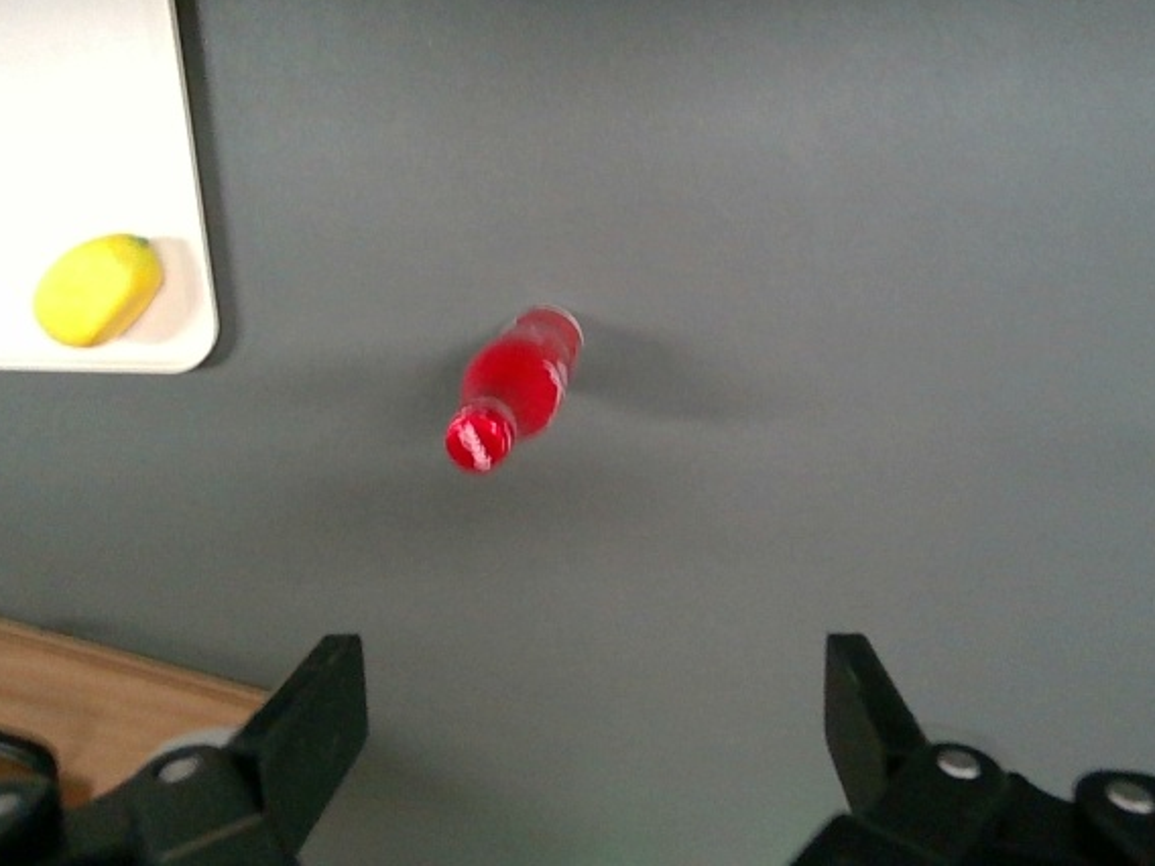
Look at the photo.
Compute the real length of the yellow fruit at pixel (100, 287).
7.9 centimeters
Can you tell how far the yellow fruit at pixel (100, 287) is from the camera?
46.3 centimeters
